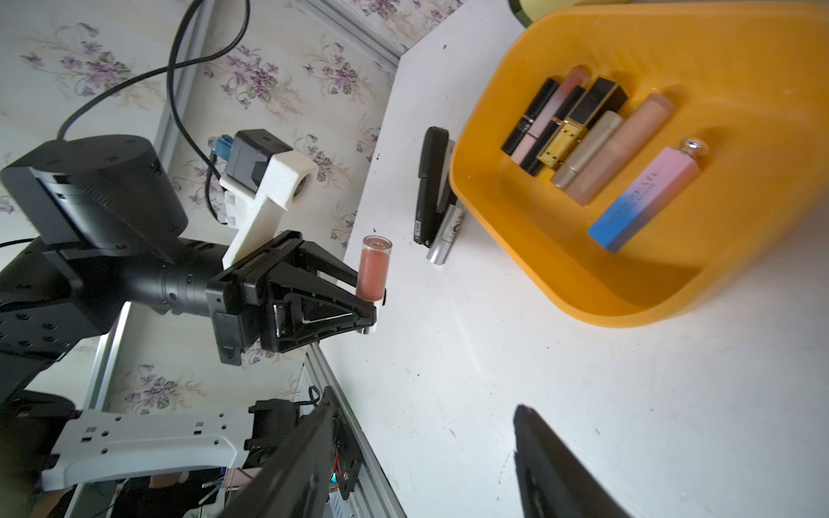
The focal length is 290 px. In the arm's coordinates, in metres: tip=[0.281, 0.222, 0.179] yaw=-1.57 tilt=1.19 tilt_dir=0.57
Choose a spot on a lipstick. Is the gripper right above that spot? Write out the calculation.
Lipstick: pixel (374, 269)
Going straight down, the gripper lands at: (635, 413)
Offset right in the picture ≈ -0.093 m
Offset up in the picture ≈ 0.089 m
Picture right, in the arm's axes = (cos(yaw), sin(yaw)) = (cos(-1.57), sin(-1.57)) = (0.001, -1.000)
Picture up, in the arm's axes = (-sin(yaw), cos(yaw)) = (1.000, 0.001)
Move = offset right · picture right + offset up · picture up = -0.093 · (0.001, -1.000) + 0.089 · (1.000, 0.001) = (0.089, 0.093) m
Goal = tip + move = (0.281, 0.222) + (0.089, 0.093) = (0.370, 0.315) m
Distance to move = √(0.089² + 0.093²) = 0.129 m
Lined up (within 0.02 m)? 0.129 ≥ 0.02, so no
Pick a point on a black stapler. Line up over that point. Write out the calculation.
Black stapler: pixel (432, 188)
Going straight down, the gripper lands at: (635, 413)
Offset right in the picture ≈ -0.158 m
Offset up in the picture ≈ 0.248 m
Picture right, in the arm's axes = (cos(yaw), sin(yaw)) = (cos(-1.57), sin(-1.57)) = (0.001, -1.000)
Picture up, in the arm's axes = (-sin(yaw), cos(yaw)) = (1.000, 0.001)
Move = offset right · picture right + offset up · picture up = -0.158 · (0.001, -1.000) + 0.248 · (1.000, 0.001) = (0.248, 0.158) m
Goal = tip + move = (0.281, 0.222) + (0.248, 0.158) = (0.529, 0.380) m
Distance to move = √(0.248² + 0.158²) = 0.294 m
Lined up before moving (within 0.02 m)? 0.294 ≥ 0.02, so no
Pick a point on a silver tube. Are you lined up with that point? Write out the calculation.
Silver tube: pixel (444, 238)
Going straight down, the gripper lands at: (635, 413)
Offset right in the picture ≈ -0.162 m
Offset up in the picture ≈ 0.187 m
Picture right, in the arm's axes = (cos(yaw), sin(yaw)) = (cos(-1.57), sin(-1.57)) = (0.001, -1.000)
Picture up, in the arm's axes = (-sin(yaw), cos(yaw)) = (1.000, 0.001)
Move = offset right · picture right + offset up · picture up = -0.162 · (0.001, -1.000) + 0.187 · (1.000, 0.001) = (0.187, 0.162) m
Goal = tip + move = (0.281, 0.222) + (0.187, 0.162) = (0.468, 0.384) m
Distance to move = √(0.187² + 0.162²) = 0.247 m
Lined up (within 0.02 m)? 0.247 ≥ 0.02, so no
